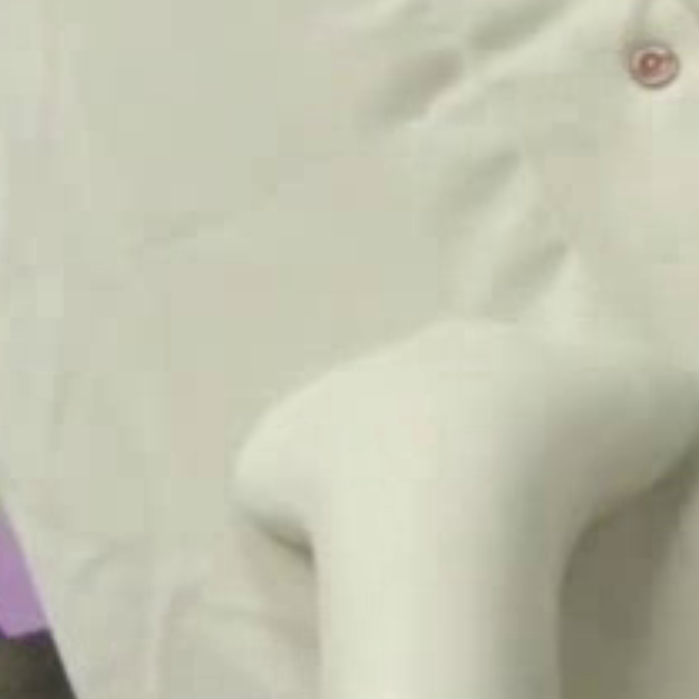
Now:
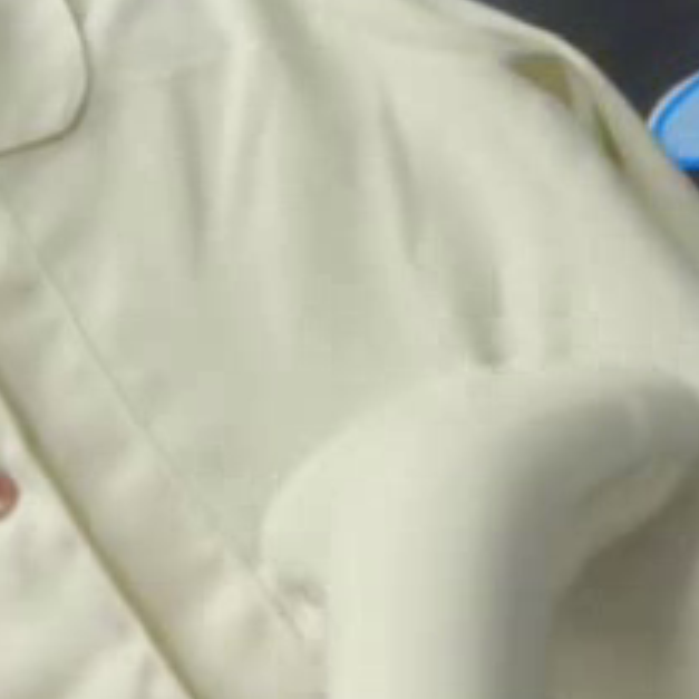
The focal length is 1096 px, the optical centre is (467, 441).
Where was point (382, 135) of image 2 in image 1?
out of view
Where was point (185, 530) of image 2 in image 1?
out of view
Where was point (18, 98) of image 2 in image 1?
out of view
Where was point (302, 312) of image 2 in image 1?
out of view
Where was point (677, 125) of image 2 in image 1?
out of view
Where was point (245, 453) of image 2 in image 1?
out of view
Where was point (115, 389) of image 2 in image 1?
out of view
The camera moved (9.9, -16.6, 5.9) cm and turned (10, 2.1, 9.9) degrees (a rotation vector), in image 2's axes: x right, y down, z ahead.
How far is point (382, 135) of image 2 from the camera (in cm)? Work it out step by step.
In image 1: out of view, so can't triangulate
Estimated depth ≈ 32.7 cm
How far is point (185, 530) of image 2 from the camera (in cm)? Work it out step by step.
In image 1: out of view, so can't triangulate
Estimated depth ≈ 28.3 cm
